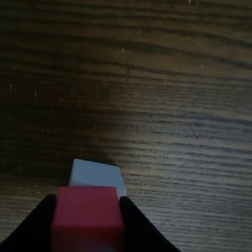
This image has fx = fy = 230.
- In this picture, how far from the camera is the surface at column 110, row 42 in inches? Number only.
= 4.5
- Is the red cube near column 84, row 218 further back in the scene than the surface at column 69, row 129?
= No
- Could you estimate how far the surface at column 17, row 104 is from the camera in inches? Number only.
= 4.4
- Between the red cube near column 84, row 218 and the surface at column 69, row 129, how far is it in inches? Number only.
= 2.2
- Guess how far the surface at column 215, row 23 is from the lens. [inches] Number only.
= 4.8
